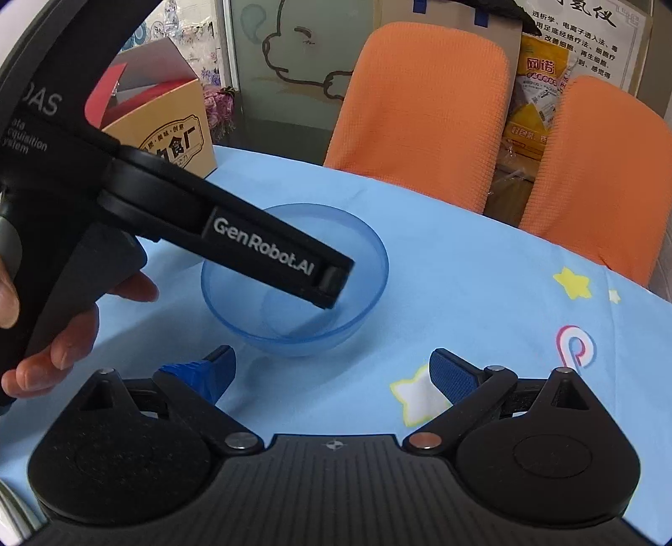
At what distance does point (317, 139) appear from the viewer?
1.40 m

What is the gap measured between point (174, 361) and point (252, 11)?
5.104 feet

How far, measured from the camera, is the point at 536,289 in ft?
0.68

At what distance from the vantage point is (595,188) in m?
0.49

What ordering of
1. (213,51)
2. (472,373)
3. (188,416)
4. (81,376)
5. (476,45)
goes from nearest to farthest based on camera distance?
(188,416), (472,373), (81,376), (476,45), (213,51)

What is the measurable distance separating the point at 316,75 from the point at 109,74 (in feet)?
3.98

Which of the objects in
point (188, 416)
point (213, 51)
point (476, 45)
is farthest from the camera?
point (213, 51)

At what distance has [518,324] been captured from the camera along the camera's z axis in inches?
7.43

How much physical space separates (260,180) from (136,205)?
24.2 cm

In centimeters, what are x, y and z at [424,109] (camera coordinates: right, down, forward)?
(18.6, -34.3, 58.1)

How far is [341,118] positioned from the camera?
680 mm

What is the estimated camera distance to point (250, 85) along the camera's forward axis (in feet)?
4.38

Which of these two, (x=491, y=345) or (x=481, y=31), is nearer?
(x=491, y=345)

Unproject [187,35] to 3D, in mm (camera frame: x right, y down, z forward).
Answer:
(-844, -1340, 1237)

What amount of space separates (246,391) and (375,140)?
0.65 m

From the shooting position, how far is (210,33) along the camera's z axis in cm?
119.1

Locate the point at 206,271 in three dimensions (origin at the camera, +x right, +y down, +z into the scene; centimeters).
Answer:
(-7.2, -0.1, 16.4)

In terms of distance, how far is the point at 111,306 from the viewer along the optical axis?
7.81 inches

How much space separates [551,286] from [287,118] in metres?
1.46

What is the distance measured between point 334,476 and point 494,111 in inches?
25.59

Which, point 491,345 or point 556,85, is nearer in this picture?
point 491,345

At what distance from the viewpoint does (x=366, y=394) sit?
0.16 meters

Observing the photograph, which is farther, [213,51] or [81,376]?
[213,51]
